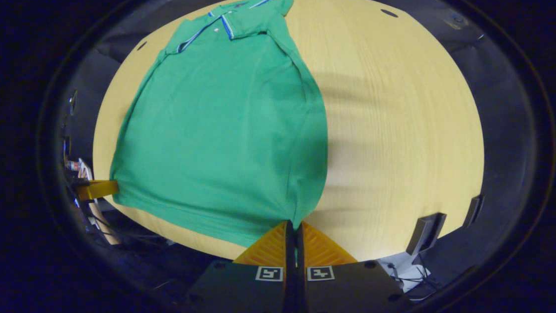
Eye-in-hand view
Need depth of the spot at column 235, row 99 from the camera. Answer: 17.3 centimeters.
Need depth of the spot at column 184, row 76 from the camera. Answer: 19.0 centimeters.
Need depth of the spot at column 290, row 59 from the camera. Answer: 16.7 centimeters.
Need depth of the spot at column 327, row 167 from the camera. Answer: 15.6 centimeters.
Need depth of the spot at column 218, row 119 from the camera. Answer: 17.4 centimeters.
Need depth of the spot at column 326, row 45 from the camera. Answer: 16.8 centimeters.
